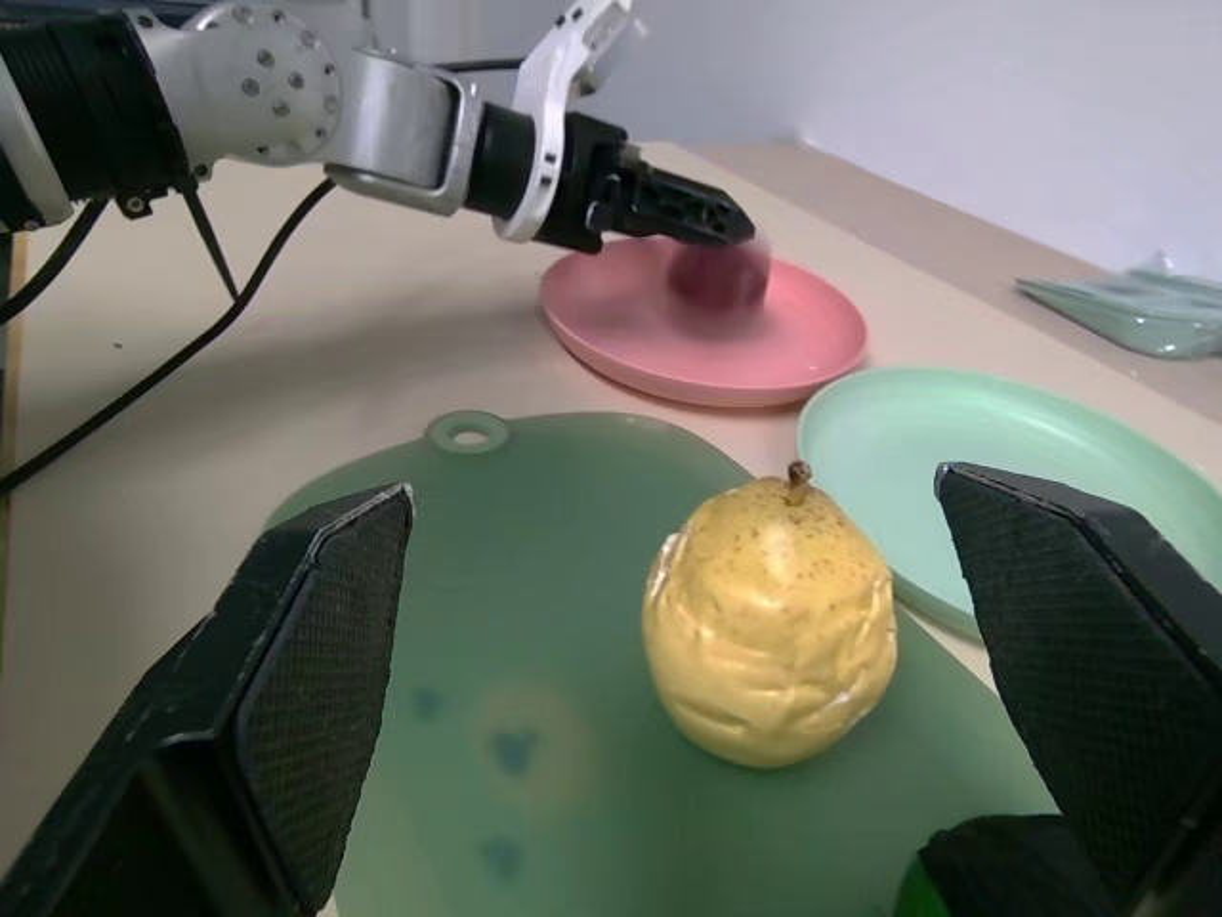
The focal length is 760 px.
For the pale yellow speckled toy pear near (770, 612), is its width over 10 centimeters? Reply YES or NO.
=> NO
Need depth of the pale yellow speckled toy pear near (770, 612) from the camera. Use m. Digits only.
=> 0.185
